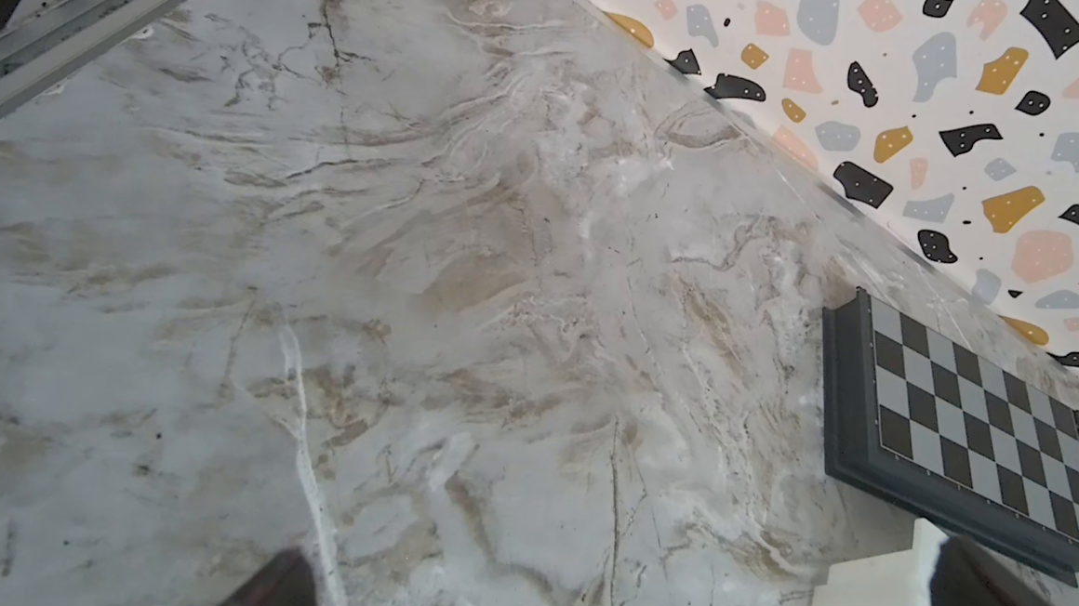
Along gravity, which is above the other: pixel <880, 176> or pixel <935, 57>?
Pixel <935, 57>
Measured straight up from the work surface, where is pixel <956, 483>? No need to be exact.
Roughly 4 centimetres
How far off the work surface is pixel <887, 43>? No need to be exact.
Roughly 11 centimetres
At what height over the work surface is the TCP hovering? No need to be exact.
Roughly 22 centimetres
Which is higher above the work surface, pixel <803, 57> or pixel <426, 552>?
Pixel <803, 57>
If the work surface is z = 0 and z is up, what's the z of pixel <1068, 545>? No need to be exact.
Roughly 4 centimetres
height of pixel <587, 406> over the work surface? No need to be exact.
Roughly 0 centimetres
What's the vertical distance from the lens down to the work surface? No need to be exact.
Roughly 32 centimetres
